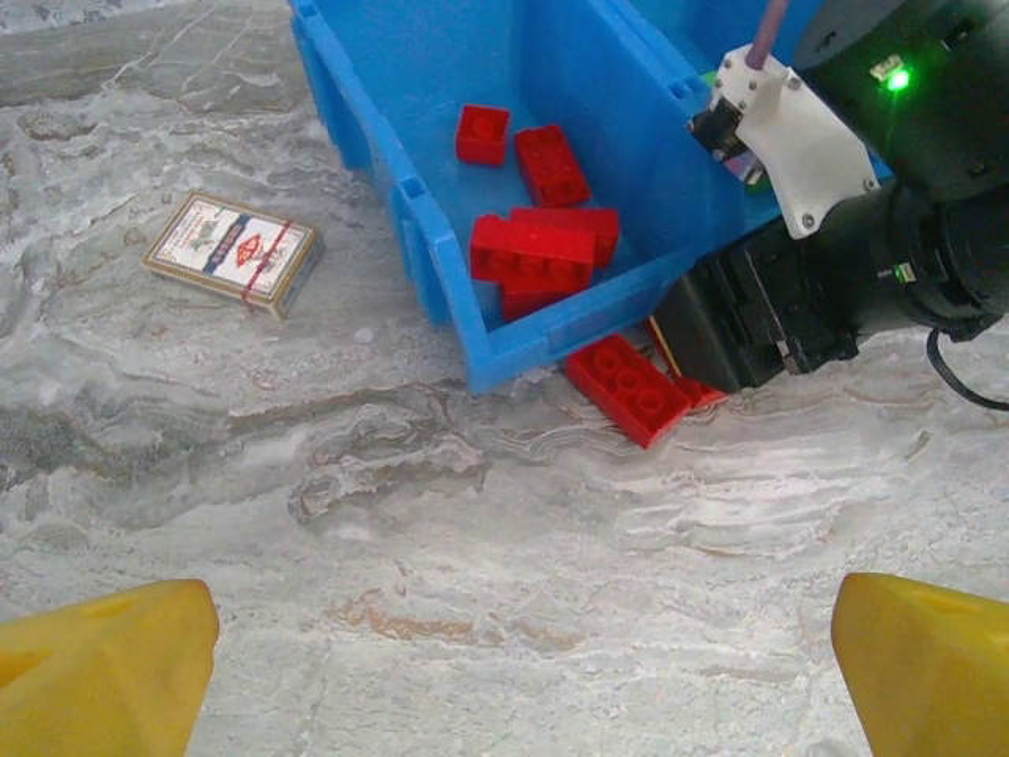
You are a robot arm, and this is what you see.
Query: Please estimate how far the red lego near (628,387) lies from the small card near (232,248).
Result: 24.6cm
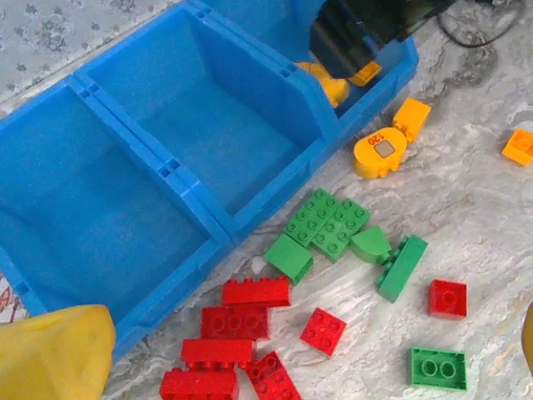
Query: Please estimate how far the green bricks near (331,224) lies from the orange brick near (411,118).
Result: 16.1cm
